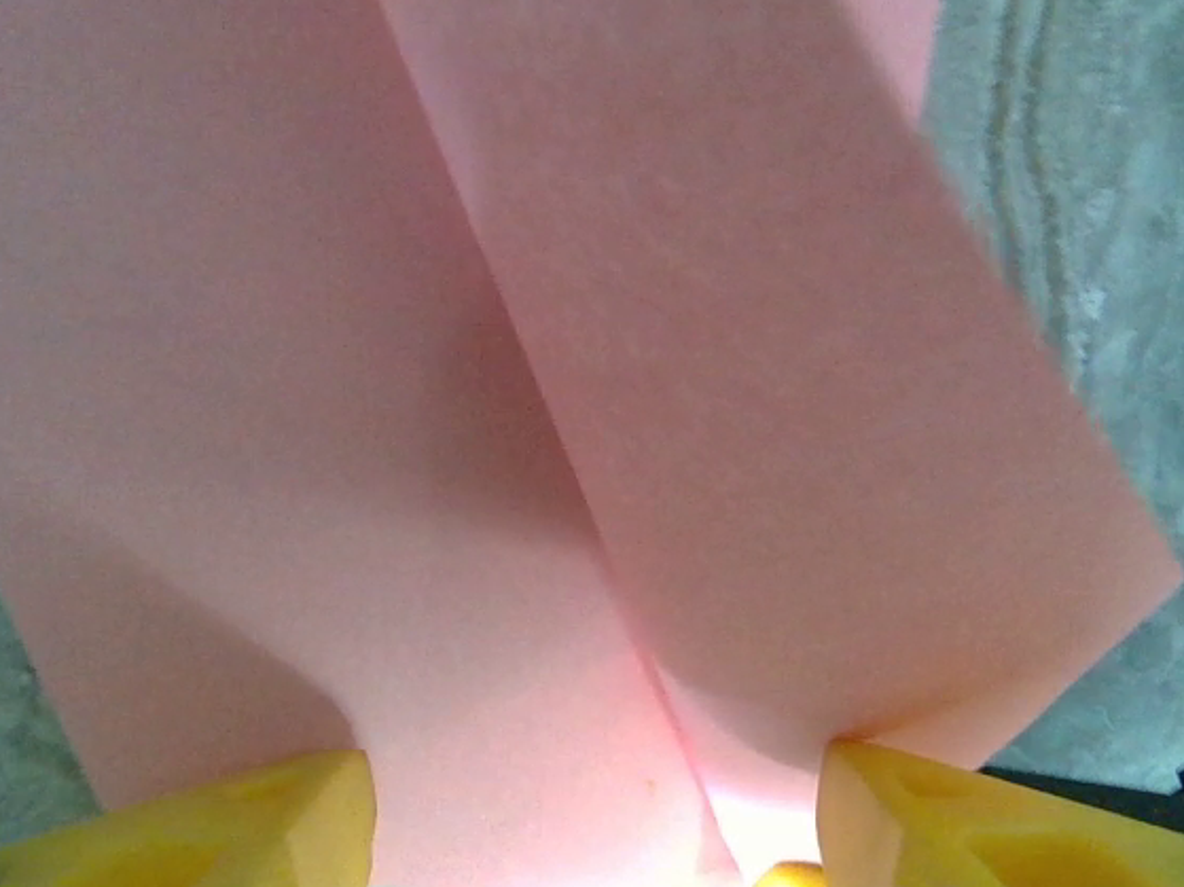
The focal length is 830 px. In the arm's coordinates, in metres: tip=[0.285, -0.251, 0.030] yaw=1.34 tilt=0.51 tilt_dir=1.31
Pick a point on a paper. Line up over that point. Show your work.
Paper: at (223, 388)
Where the gripper would land: (535, 714)
Error right in the image ≈ -0.028 m
Error up in the image ≈ 0.048 m
Image right, in the arm's axes = (cos(yaw), sin(yaw)) = (cos(1.34), sin(1.34)) = (0.229, 0.973)
Image up, in the arm's axes = (-sin(yaw), cos(yaw)) = (-0.973, 0.229)
Move = error right × image right + error up × image up = -0.028 × (0.229, 0.973) + 0.048 × (-0.973, 0.229) = (-0.053, -0.016) m
Goal = tip + move = (0.285, -0.251) + (-0.053, -0.016) = (0.232, -0.267) m
Length of the move = √((-0.053)² + (-0.016)²) = 0.055 m
Already lined up (within 0.02 m)? 0.055 ≥ 0.02, so no
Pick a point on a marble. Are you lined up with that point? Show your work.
Marble: at (1089, 92)
Where the gripper would land: (535, 714)
Error right in the image ≈ 0.082 m
Error up in the image ≈ 0.070 m
Image right, in the arm's axes = (cos(yaw), sin(yaw)) = (cos(1.34), sin(1.34)) = (0.229, 0.973)
Image up, in the arm's axes = (-sin(yaw), cos(yaw)) = (-0.973, 0.229)
Move = error right × image right + error up × image up = 0.082 × (0.229, 0.973) + 0.070 × (-0.973, 0.229) = (-0.049, 0.096) m
Goal = tip + move = (0.285, -0.251) + (-0.049, 0.096) = (0.236, -0.155) m
Length of the move = √((-0.049)² + 0.096²) = 0.108 m
Lined up (within 0.02 m)? 0.108 ≥ 0.02, so no
